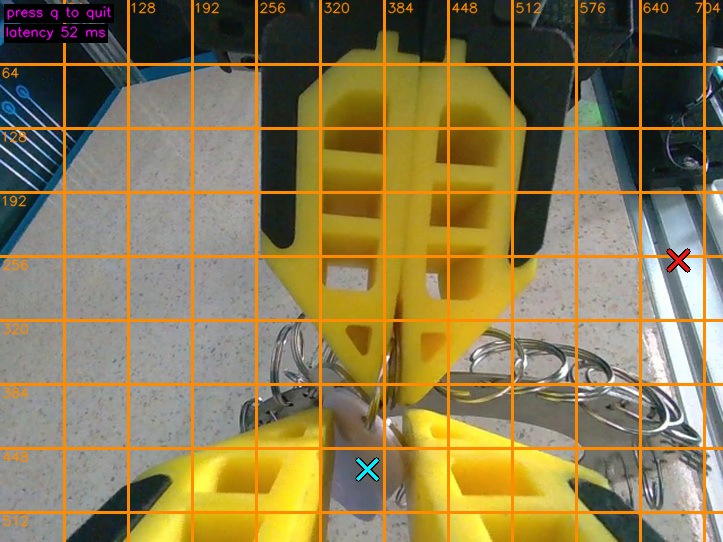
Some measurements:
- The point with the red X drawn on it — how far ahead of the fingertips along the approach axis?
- 21.8 centimetres.
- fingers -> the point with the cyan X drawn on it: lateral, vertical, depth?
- 0.0 centimetres to the right, 0.9 centimetres down, 0.2 centimetres back.
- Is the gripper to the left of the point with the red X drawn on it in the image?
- Yes.
